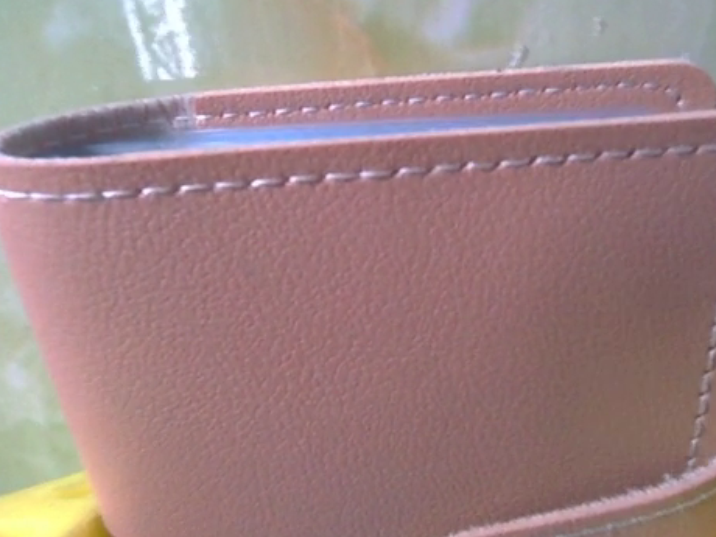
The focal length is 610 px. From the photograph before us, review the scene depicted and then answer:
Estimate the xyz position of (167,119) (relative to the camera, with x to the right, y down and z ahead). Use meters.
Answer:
(-0.021, -0.016, 0.067)

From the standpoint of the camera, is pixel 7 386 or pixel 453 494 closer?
pixel 453 494

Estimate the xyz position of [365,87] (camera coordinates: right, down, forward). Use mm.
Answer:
(1, -19, 64)

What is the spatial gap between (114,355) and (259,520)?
24mm

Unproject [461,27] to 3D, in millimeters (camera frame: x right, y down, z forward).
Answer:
(12, -27, 66)

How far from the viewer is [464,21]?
66 mm

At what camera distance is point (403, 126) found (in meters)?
0.060

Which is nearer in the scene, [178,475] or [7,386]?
[178,475]

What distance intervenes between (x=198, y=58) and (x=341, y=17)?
0.017 m

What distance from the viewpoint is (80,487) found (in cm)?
8.4

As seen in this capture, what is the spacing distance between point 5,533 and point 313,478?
0.133ft

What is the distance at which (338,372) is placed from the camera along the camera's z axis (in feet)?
0.191

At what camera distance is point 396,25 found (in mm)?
67

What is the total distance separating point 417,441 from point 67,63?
0.190ft

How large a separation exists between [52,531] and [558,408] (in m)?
0.058

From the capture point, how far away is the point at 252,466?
63mm

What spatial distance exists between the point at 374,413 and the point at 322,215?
2.1 cm

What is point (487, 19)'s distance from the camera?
0.215ft

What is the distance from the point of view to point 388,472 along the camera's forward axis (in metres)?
0.063

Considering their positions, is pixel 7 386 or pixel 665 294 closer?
pixel 665 294

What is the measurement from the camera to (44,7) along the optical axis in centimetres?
6.9
